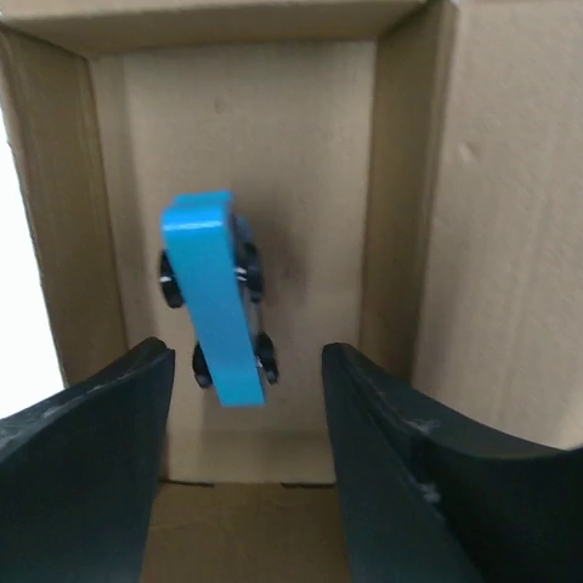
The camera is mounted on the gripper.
Prompt: distance camera the small blue wheeled toy
I need it in cm.
Response: about 12 cm

